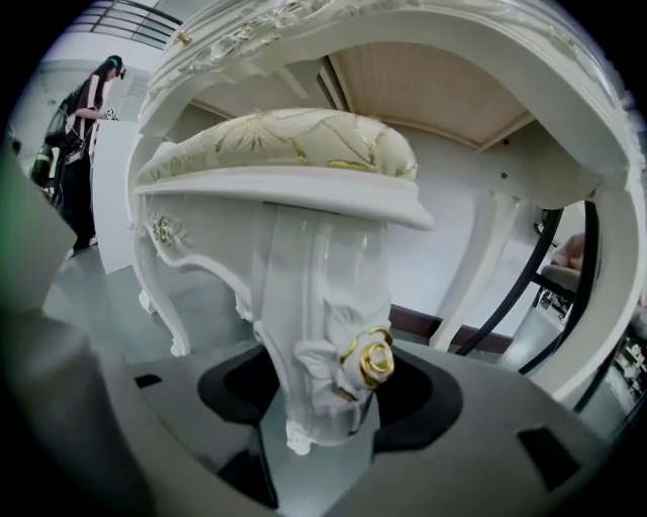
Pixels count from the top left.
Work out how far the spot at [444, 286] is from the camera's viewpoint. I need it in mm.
450 mm
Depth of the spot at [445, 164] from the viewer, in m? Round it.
0.33 m
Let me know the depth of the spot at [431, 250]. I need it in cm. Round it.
43 cm
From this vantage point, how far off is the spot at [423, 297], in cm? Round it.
49 cm
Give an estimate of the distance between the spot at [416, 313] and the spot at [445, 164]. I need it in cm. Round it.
51 cm
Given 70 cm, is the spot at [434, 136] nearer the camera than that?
Yes
